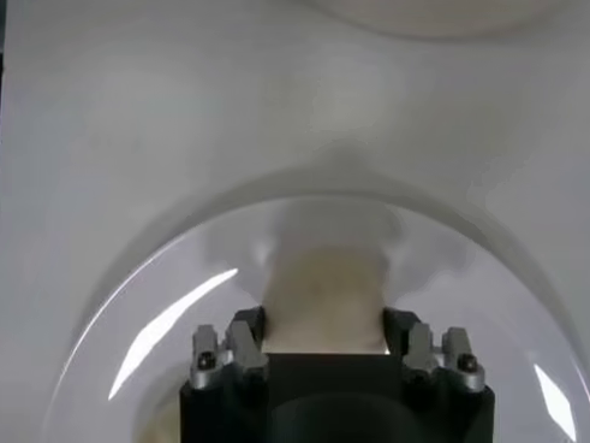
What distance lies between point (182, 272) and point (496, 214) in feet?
0.648

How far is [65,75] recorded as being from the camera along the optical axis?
26.4 centimetres

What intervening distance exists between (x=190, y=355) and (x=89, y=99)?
17.8 cm

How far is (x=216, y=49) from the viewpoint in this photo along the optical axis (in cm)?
25.9

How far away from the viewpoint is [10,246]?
257 millimetres

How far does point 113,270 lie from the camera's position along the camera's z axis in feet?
0.827

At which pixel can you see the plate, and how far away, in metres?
[158, 350], 0.240 metres

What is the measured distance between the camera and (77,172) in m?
0.258

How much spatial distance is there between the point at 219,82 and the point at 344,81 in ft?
0.266

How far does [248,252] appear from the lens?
0.238 metres

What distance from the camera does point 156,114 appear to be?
25.8 cm

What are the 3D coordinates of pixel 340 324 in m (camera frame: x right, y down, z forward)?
(0.029, 0.065, 0.248)

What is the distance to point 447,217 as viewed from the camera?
244 millimetres

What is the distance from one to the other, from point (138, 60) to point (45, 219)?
4.72 inches

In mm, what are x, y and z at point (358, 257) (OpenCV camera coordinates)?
(39, 21, 236)
